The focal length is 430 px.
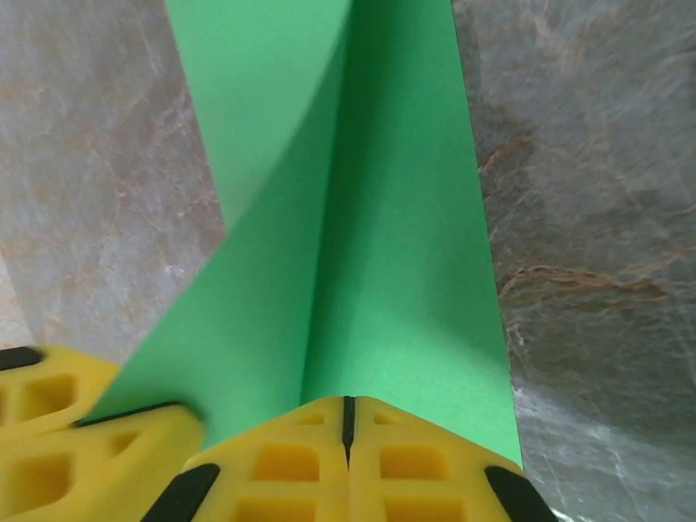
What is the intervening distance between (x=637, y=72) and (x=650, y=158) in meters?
0.014

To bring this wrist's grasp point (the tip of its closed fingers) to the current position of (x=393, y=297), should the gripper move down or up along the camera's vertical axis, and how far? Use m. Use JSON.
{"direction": "up", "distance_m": 0.025}

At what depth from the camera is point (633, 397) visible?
8.1 centimetres

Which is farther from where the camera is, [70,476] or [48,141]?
[48,141]

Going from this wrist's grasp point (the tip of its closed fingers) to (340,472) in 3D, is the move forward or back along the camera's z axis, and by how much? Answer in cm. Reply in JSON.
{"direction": "back", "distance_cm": 3.2}

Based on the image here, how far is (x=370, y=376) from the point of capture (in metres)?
0.126

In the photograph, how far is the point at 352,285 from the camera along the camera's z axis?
11.9cm

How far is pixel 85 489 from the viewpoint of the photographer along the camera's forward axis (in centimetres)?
8.1

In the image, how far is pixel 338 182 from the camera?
11.2cm

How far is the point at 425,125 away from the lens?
9.3 cm

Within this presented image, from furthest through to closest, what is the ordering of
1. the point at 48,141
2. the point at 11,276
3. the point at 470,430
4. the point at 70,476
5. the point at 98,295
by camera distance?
the point at 11,276 > the point at 98,295 > the point at 48,141 > the point at 470,430 > the point at 70,476

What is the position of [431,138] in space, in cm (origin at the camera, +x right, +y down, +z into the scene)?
(1.7, -2.6, 9.3)

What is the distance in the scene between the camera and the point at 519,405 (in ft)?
0.323

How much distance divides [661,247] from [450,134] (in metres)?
0.044

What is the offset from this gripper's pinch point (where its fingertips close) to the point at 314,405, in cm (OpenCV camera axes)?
(-0.8, -0.6, -1.0)

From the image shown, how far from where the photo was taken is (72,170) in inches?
10.23

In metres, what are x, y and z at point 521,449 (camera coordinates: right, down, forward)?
(0.041, 0.046, 0.101)

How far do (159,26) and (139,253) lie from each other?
11.8cm

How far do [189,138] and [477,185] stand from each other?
11.6cm

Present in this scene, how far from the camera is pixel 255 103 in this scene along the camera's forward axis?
130 millimetres

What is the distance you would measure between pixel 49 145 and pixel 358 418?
0.986ft

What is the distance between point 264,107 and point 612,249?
99 mm

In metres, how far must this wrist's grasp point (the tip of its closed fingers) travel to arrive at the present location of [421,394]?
0.030

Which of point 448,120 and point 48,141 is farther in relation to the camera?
point 48,141

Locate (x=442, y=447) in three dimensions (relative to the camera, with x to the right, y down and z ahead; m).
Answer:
(0.015, 0.031, 0.069)

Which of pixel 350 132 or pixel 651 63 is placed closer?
pixel 651 63

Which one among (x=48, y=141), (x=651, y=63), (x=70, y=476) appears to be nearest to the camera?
(x=651, y=63)
